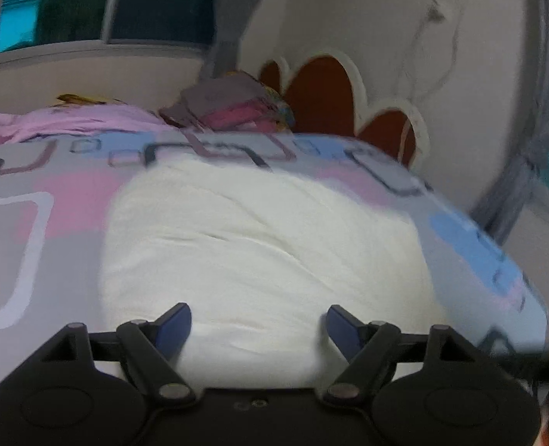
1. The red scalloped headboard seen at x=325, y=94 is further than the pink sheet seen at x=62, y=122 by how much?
That's about 0.86 m.
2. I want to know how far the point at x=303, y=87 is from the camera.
Somewhere near 1.55 m.
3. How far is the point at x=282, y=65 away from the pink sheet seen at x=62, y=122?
I get 1.49 m.
